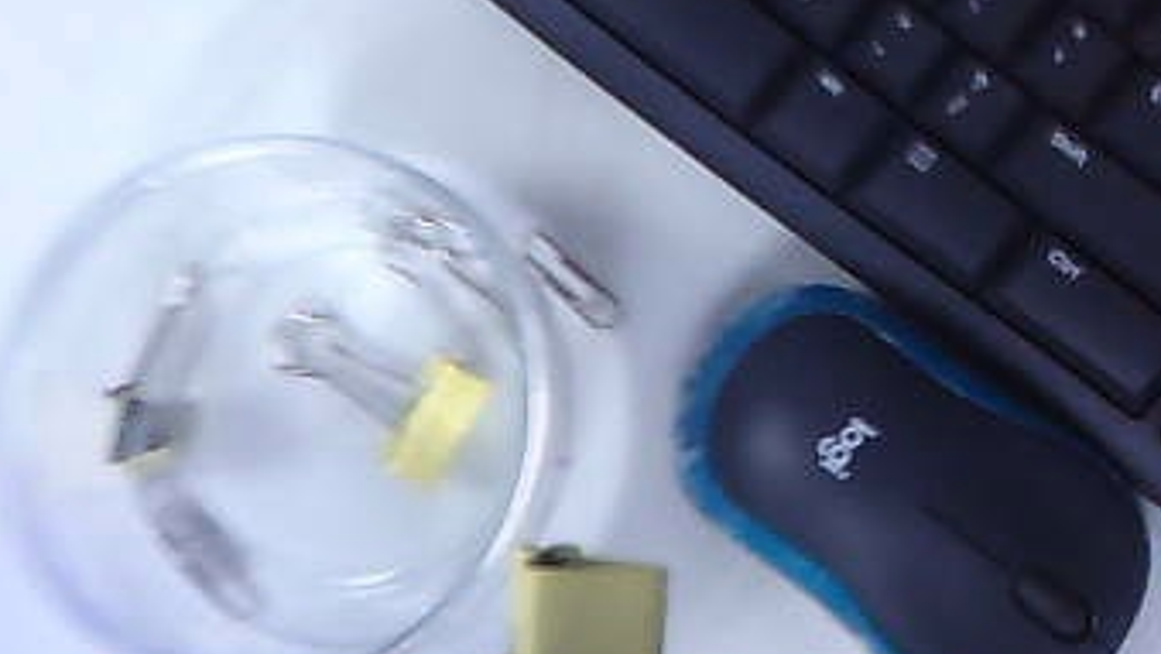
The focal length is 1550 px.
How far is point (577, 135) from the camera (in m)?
0.344
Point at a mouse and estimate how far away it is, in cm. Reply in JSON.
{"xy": [940, 511], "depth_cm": 29.0}
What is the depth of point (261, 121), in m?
0.350
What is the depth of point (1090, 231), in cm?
30.9
